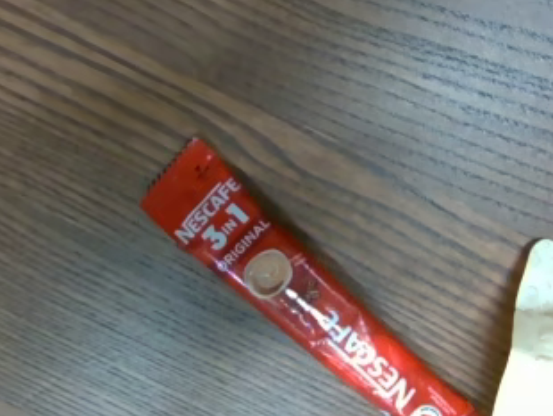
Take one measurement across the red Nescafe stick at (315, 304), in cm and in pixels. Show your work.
Actual size ≈ 2.7 cm
Opposite edges: (288, 333), (338, 282)
Apparent size = √((338 - 288)² + (333 - 282)²) = 71 px
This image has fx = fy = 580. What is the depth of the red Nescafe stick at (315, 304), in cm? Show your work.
Depth = focal length · actual size / apparent size = 580 · 2.7 / 71 = 22.1 cm
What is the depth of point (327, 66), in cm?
20.0
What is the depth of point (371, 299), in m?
0.222
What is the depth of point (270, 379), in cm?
23.6
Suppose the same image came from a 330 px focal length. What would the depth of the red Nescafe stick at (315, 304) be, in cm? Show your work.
Depth = focal length · actual size / apparent size = 330 · 2.7 / 71 = 12.5 cm
